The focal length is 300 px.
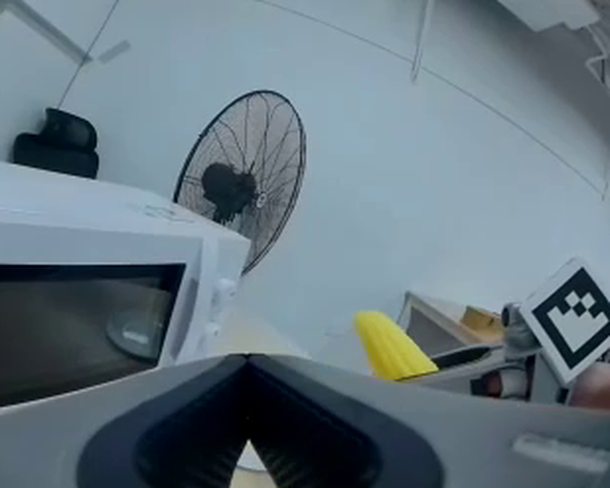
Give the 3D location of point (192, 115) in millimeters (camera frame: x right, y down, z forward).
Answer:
(-594, -700, 1442)

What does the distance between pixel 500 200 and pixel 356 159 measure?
48.09 inches

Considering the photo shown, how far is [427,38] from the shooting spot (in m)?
1.697

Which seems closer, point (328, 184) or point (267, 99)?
point (267, 99)

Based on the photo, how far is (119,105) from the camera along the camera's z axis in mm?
1317

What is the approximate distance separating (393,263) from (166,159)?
1.526m

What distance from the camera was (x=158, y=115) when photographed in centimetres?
139.2

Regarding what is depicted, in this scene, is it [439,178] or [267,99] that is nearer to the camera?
[267,99]

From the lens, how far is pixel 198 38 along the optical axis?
1352 mm

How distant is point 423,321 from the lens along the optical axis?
207.6cm

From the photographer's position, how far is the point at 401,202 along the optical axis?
73.77 inches

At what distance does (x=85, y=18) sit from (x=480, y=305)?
10.323ft

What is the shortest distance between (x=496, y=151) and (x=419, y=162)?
703mm

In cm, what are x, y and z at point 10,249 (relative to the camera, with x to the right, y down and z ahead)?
(-22.2, 1.1, 16.1)

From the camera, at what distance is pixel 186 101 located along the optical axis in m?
1.416

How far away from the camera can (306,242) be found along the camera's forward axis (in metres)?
1.766

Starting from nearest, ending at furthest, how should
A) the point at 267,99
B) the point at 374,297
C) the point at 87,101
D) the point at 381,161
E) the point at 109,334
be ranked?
the point at 109,334
the point at 267,99
the point at 87,101
the point at 381,161
the point at 374,297

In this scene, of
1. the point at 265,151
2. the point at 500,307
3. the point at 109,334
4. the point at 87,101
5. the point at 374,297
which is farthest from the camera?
the point at 500,307

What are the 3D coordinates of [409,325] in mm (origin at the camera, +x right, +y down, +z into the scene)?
(724, 555, 2057)

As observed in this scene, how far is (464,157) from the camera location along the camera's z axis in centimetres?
193.7

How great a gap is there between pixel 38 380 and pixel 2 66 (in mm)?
1242

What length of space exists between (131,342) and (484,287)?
2.499 m

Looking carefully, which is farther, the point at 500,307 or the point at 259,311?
the point at 500,307
